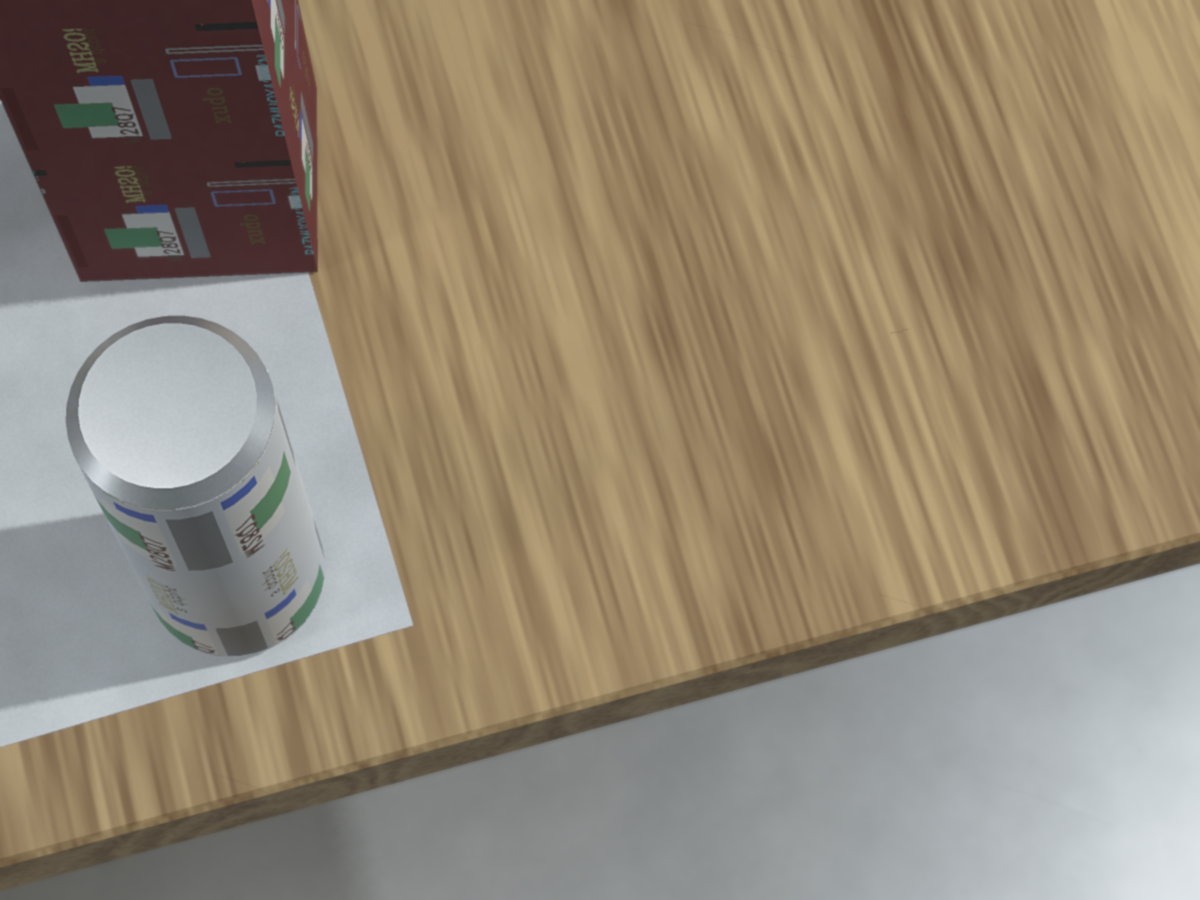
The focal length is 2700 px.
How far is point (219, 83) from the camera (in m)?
0.727
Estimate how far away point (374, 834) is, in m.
1.540
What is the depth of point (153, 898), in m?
1.527
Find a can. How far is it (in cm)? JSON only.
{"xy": [198, 482], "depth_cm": 67.2}
